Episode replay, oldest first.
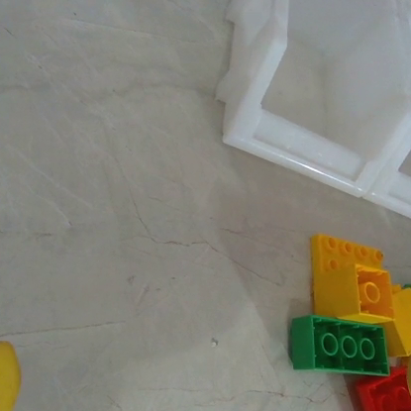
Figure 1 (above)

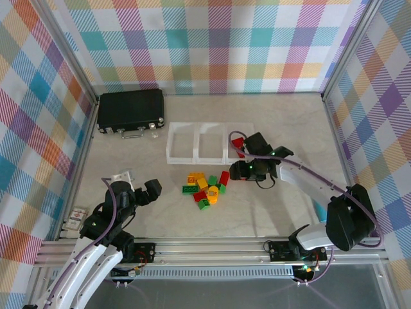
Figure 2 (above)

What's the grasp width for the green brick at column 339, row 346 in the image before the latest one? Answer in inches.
Around 1.2 in, I'd say.

